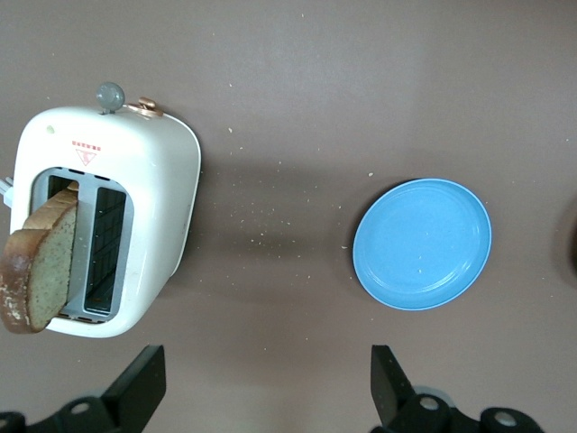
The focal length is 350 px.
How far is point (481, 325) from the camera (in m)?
0.562
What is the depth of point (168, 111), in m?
0.443
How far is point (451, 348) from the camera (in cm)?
57.2
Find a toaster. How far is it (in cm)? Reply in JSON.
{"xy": [131, 155], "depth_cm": 29.9}
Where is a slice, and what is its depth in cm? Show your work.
Position in the image: (37, 257)
Endpoints: (27, 332), (41, 206)
Size in the image = sqrt((41 - 27)**2 + (332 - 206)**2) = 127 px
Physical size ~ 10.1 cm
Distance from the camera = focal length * physical size / size in the image = 350 * 10.1 / 127 = 27.8 cm
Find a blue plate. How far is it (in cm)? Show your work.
Position in the image: (421, 247)
Endpoints: (371, 295), (473, 193)
Size in the image = sqrt((473 - 371)**2 + (295 - 193)**2) = 144 px
Physical size ~ 19.9 cm
Distance from the camera = focal length * physical size / size in the image = 350 * 19.9 / 144 = 48.4 cm
